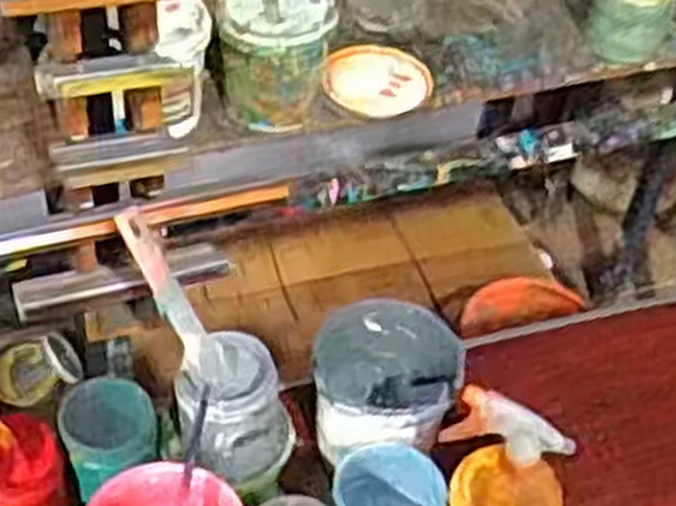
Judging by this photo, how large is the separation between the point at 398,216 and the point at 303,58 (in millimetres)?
932

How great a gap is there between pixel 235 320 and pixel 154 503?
106.6cm

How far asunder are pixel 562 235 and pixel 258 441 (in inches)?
49.58

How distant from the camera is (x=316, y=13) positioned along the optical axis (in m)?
1.122

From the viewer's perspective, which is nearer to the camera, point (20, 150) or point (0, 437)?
point (0, 437)

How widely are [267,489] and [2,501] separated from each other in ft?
0.749

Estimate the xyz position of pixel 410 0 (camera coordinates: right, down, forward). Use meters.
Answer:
(0.089, -0.317, 1.353)

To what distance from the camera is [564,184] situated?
6.624 feet

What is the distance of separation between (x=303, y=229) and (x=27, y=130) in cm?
84.8

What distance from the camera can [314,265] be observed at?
1.895 metres

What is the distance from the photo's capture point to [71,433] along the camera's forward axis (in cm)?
86.3

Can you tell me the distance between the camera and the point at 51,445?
0.862 m

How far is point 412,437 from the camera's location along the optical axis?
905mm

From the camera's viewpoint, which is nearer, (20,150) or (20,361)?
(20,150)

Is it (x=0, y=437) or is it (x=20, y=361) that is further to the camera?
(x=20, y=361)

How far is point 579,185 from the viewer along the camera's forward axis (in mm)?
1997

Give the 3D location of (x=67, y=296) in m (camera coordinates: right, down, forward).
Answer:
(-0.256, 0.041, 0.978)

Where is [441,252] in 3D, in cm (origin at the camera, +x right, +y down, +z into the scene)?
(18.6, -0.1, 195.4)

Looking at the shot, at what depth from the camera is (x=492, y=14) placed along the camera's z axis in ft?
4.511

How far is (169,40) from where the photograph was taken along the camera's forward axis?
106.7 centimetres

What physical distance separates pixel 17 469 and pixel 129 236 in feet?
0.703

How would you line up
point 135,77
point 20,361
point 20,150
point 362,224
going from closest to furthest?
point 135,77 < point 20,150 < point 20,361 < point 362,224

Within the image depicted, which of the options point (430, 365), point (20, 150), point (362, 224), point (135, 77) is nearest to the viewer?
point (135, 77)
